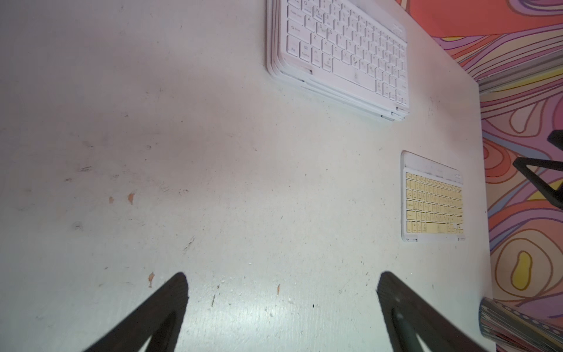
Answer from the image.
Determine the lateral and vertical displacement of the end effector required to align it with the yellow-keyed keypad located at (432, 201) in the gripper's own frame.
11.8 inches right, 5.3 inches down
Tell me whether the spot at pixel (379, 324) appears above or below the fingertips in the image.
below
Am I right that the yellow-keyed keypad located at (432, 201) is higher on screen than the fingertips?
yes
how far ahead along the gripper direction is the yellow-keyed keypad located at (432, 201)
10.3 inches
